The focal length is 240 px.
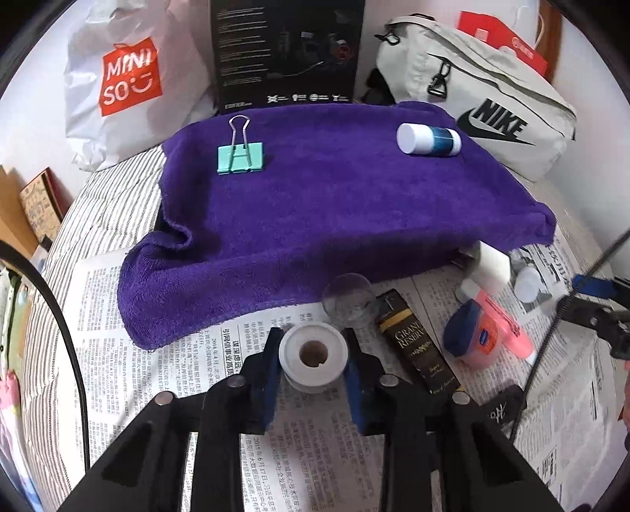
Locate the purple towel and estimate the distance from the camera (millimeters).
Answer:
(335, 213), 172 millimeters

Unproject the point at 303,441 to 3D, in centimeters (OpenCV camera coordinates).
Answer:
(-0.4, 8.1, 9.6)

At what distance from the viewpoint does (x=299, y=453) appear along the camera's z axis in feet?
0.303

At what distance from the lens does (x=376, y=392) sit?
75 millimetres

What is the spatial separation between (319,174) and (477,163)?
197 millimetres

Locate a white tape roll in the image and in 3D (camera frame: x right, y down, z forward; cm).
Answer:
[314, 356], at (0.1, 3.7, 10.5)

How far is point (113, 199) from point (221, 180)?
145 millimetres

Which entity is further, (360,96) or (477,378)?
(360,96)

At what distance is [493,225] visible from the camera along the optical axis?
132mm

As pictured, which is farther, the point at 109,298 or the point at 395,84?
the point at 395,84

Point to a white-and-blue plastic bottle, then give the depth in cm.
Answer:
(428, 139), 20.7 cm

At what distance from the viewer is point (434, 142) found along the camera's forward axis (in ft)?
0.690

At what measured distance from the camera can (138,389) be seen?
0.102m

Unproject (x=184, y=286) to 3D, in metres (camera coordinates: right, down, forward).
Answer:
(-0.060, 0.006, 0.104)

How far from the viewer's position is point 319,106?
0.225 metres

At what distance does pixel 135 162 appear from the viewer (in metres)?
0.233

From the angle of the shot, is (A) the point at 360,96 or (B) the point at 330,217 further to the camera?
(A) the point at 360,96

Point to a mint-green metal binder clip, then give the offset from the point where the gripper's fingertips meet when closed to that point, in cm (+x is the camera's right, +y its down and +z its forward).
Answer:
[239, 157], offset (-6.3, -13.8, 6.0)

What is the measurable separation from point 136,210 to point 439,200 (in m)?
0.282

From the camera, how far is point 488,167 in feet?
0.668

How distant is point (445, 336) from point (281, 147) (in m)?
0.223

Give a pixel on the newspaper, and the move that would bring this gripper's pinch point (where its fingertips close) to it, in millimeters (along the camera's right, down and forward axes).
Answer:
(197, 354), offset (-63, 10, -12)
